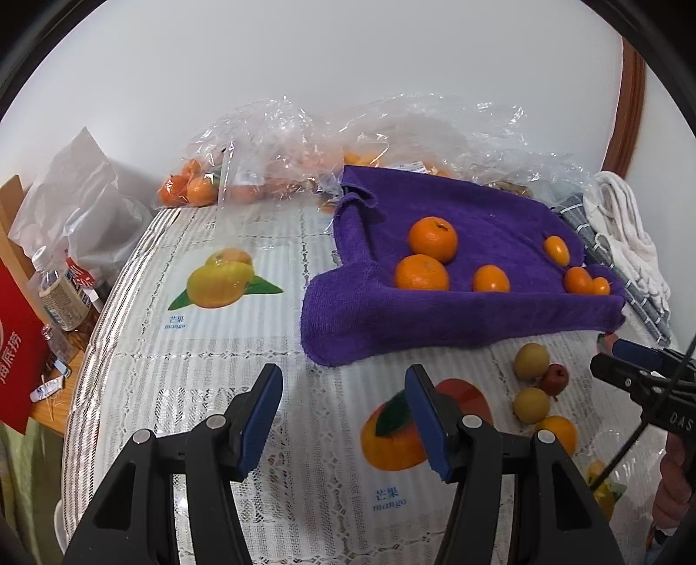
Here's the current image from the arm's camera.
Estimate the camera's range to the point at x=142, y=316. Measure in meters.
0.158 meters
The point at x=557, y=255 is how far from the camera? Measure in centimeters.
24.3 centimeters
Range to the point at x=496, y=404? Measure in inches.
5.6 inches
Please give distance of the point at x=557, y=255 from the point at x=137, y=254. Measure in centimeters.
46.6 centimeters
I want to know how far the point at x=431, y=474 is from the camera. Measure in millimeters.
112 millimeters
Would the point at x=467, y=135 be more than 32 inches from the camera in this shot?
No
